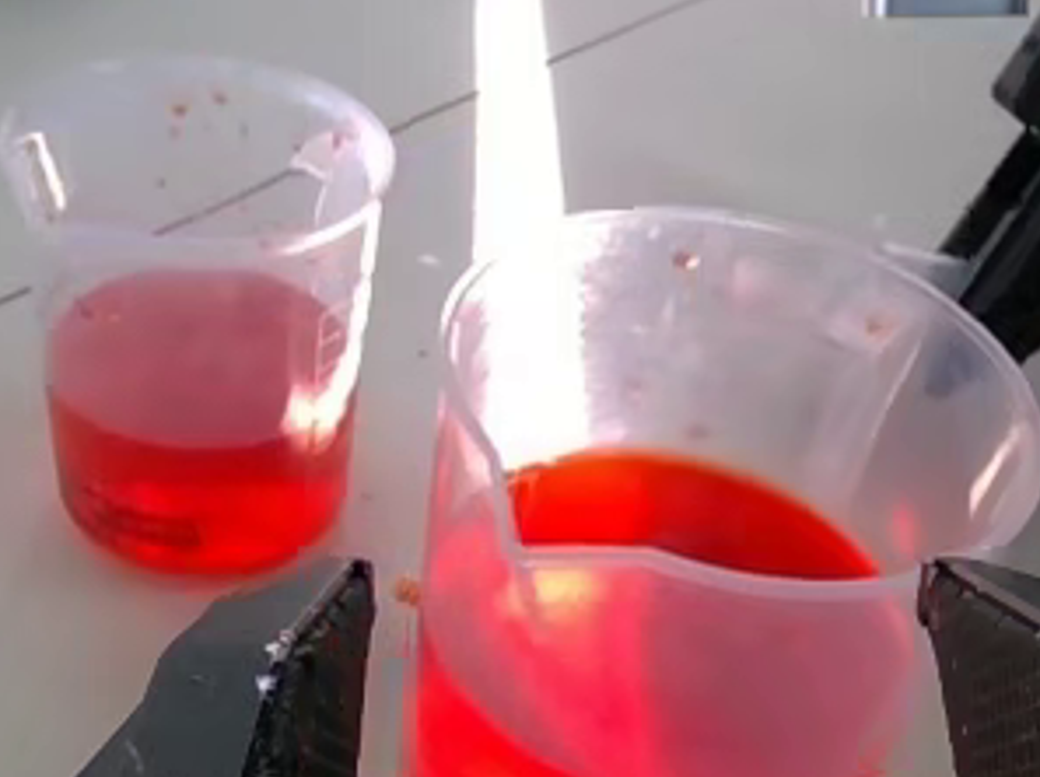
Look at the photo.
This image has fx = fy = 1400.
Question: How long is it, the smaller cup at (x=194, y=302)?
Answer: 0.109 metres.

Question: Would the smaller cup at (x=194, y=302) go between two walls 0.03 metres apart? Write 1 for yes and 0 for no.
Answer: 0

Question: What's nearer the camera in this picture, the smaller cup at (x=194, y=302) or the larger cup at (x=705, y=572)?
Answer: Closer: the larger cup

